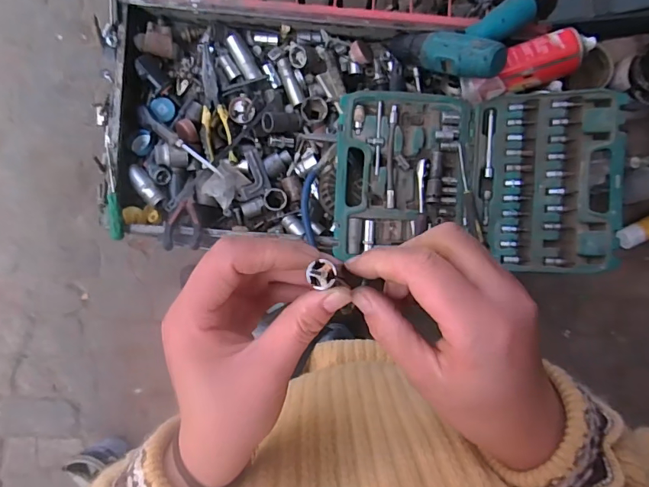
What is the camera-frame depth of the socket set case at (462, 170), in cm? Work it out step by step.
Edge pixels: (334, 181), (623, 181)
Real size across the line of sight ≈ 40.8 cm
Apparent size = 623 − 334 = 289 px
Focal length ≈ 460 px
Distance = focal length × real size ÷ apparent size = 460 × 40.8 ÷ 289 = 64.9 cm
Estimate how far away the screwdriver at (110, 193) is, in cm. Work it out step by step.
Edge pixels: (106, 126), (117, 240)
Real size across the line of sight ≈ 16.6 cm
Apparent size = √((117 − 106)² + (240 − 126)²) = 115 px
Distance = focal length × real size ÷ apparent size = 460 × 16.6 ÷ 115 = 66.4 cm
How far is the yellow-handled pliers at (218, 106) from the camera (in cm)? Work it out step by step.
Edge pixels: (205, 33), (233, 162)
Real size across the line of sight ≈ 20.3 cm
Apparent size = √((233 − 205)² + (162 − 33)²) = 132 px
Distance = focal length × real size ÷ apparent size = 460 × 20.3 ÷ 132 = 70.7 cm
